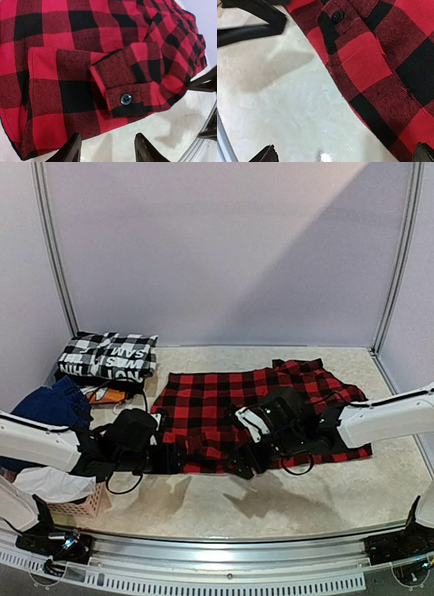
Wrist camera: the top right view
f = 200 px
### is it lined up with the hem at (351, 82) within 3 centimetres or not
Yes.

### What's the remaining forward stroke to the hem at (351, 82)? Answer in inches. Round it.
Roughly 2 inches.

